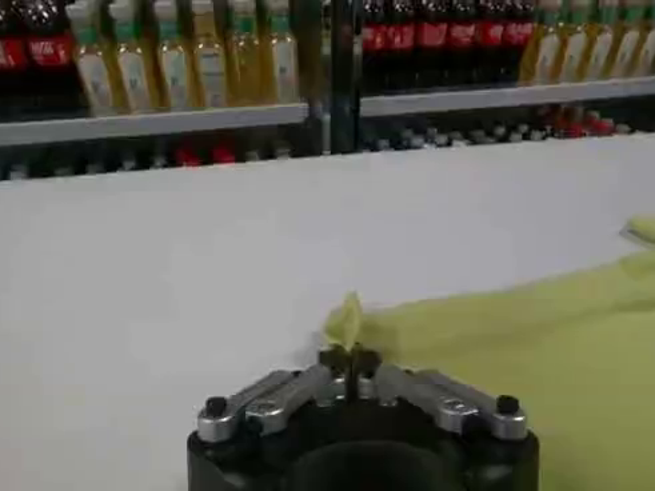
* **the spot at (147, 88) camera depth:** 84.6 centimetres
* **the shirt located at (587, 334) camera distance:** 24.7 centimetres
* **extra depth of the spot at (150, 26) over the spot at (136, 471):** 66.3 centimetres
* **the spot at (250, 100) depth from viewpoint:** 91.6 centimetres
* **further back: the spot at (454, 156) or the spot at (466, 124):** The spot at (466, 124)
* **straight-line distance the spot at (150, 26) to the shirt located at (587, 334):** 89.6 centimetres
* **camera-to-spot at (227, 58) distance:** 88.2 centimetres
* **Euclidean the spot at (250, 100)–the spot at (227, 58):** 9.1 centimetres
